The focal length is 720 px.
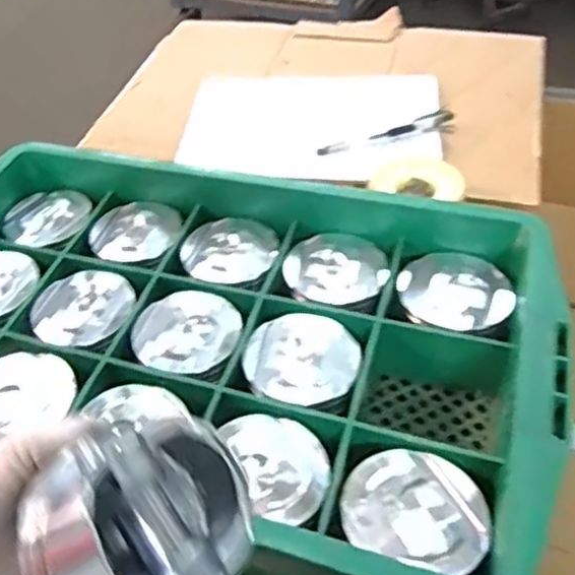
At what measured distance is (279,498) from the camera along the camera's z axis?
0.460 metres

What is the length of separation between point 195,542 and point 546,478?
8.62 inches

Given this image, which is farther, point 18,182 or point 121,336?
point 18,182

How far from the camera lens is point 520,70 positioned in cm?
92.6

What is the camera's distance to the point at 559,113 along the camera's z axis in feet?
2.998

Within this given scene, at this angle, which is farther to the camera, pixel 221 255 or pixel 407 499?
pixel 221 255

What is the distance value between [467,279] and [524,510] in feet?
0.682

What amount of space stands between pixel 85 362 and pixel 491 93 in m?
0.614

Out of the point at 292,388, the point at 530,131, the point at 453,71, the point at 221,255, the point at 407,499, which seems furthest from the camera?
the point at 453,71

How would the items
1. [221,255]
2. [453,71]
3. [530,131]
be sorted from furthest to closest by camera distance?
[453,71] > [530,131] > [221,255]

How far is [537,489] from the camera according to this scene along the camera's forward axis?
16.69 inches

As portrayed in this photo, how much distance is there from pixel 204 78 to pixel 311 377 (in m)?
0.535

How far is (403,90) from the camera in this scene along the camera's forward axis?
864 mm

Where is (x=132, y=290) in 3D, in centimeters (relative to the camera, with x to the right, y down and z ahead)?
(-12.9, 0.2, 58.7)

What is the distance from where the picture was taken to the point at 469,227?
0.605m

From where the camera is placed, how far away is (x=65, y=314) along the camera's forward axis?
1.904 feet

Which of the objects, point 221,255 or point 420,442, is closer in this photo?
point 420,442

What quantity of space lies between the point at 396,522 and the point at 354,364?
12.0cm

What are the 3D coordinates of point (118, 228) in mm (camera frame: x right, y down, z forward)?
(-156, -55, 646)

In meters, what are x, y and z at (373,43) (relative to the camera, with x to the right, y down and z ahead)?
(0.117, -0.338, 0.983)

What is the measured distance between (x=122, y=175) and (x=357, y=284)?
9.75 inches

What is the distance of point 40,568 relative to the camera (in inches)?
11.60

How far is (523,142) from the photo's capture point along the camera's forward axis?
820 millimetres
